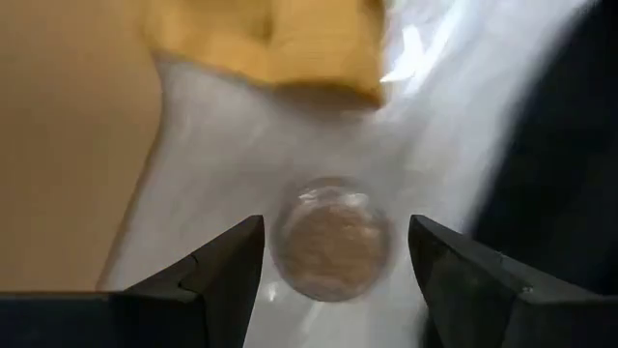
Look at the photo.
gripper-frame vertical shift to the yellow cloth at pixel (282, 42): Up 6.2cm
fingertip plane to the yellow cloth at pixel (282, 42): 1.9cm
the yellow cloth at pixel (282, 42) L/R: Left
